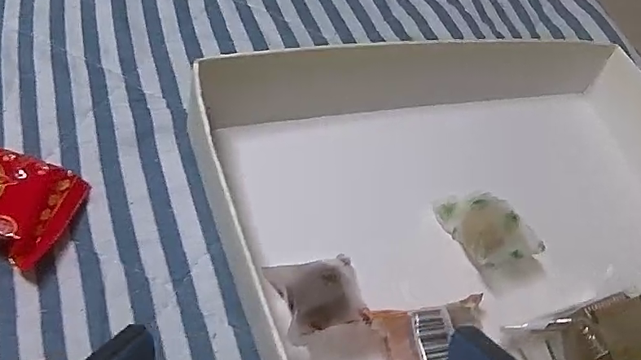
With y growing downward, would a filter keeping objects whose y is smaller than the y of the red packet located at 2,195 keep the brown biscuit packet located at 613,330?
no
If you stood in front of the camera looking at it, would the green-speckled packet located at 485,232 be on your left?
yes
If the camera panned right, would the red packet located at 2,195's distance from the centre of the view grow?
yes
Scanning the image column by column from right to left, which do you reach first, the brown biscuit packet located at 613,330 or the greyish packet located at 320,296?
the brown biscuit packet
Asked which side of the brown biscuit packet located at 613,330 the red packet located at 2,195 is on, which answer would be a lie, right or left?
right
